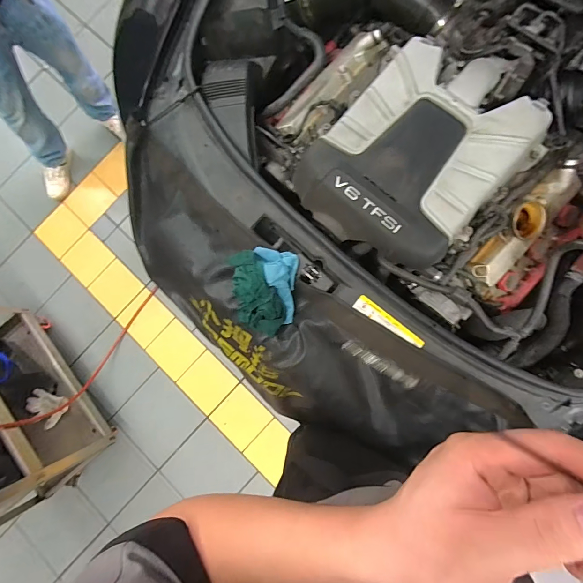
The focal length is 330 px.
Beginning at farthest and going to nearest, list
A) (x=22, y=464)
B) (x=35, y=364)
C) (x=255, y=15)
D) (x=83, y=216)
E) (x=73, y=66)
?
(x=83, y=216) → (x=35, y=364) → (x=73, y=66) → (x=22, y=464) → (x=255, y=15)

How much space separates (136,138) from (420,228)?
62.9 cm

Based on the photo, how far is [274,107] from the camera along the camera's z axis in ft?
2.330

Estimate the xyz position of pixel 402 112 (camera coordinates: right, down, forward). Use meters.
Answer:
(0.207, -0.335, 0.608)

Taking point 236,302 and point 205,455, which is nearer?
point 236,302

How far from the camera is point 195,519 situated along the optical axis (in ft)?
0.872

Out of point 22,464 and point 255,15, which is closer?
point 255,15

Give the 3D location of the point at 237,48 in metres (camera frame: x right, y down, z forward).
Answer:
(-0.121, -0.546, 0.729)

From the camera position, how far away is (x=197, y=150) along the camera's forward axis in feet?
2.235

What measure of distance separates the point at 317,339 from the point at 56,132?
157.8 cm

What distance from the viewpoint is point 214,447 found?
1.391m

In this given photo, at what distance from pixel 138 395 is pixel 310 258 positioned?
1.200 m

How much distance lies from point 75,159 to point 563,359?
2.024 metres

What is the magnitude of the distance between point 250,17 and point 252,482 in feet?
4.968

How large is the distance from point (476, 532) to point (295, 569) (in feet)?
0.425

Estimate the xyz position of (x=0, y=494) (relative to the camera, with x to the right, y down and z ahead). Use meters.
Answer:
(-0.825, 0.576, 0.922)

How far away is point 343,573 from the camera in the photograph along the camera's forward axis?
196 mm

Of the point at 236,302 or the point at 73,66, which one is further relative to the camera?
the point at 73,66

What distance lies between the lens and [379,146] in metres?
0.610

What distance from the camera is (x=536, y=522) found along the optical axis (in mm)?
141

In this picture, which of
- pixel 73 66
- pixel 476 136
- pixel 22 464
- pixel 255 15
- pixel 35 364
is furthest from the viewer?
pixel 35 364

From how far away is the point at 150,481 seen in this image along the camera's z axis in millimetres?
1419

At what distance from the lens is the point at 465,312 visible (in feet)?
2.100
